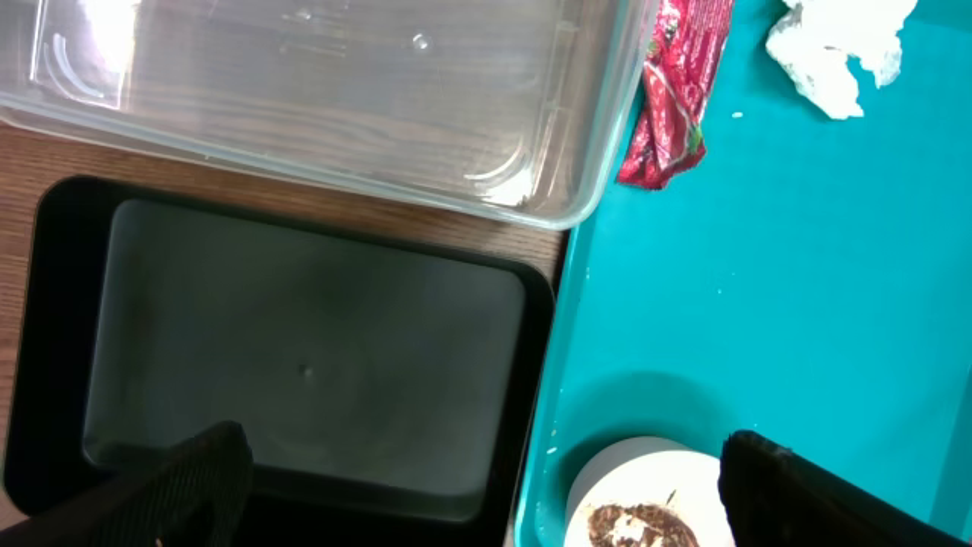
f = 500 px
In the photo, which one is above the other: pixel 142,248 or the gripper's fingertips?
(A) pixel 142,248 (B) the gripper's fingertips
(A)
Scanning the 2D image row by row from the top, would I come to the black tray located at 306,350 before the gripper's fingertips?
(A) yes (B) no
(A)
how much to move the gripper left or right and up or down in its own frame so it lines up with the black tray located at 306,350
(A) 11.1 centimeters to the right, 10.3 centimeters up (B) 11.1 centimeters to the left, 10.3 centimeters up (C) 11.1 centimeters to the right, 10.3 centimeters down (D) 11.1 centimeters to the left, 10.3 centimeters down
(D)
